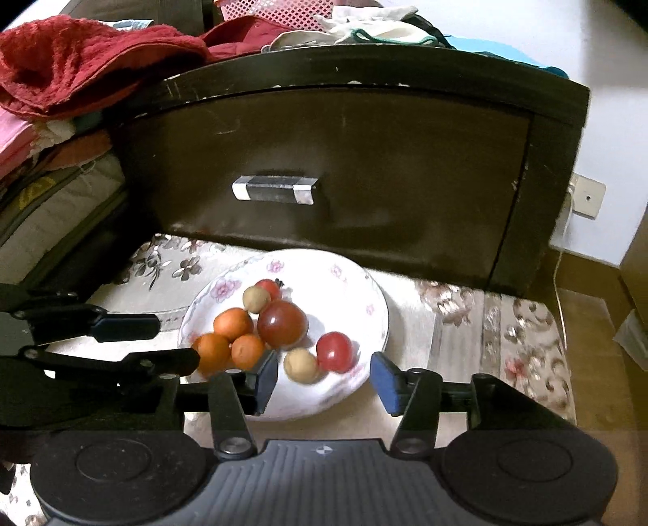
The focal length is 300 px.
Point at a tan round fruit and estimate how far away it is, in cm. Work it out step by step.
Position in the image: (300, 364)
Endpoints: (296, 348), (305, 383)
Size in the image = sqrt((305 - 296)**2 + (383 - 348)**2) = 36 px
Actual size ~ 2.8 cm
Depth = focal length * actual size / size in the image = 300 * 2.8 / 36 = 23.3 cm
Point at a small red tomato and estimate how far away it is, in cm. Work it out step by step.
Position in the image: (334, 347)
Endpoints: (332, 331), (337, 372)
Size in the image = sqrt((337 - 332)**2 + (372 - 331)**2) = 41 px
Actual size ~ 3.1 cm
Depth = focal length * actual size / size in the image = 300 * 3.1 / 41 = 22.7 cm
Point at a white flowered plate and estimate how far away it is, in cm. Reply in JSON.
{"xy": [336, 293], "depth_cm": 28.8}
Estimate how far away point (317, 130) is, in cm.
23.8
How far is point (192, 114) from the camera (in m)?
0.26
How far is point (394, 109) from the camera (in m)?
0.20
